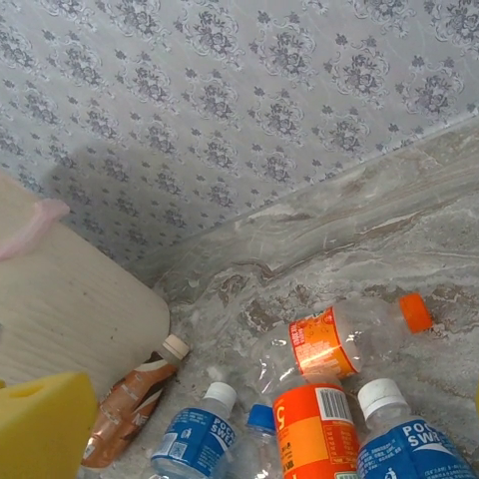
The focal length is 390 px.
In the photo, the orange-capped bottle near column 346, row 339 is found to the right of the gripper.
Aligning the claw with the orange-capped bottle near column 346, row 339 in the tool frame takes 2.0 in to the right and 5.2 in down.
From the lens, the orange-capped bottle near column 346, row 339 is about 12.1 in away.
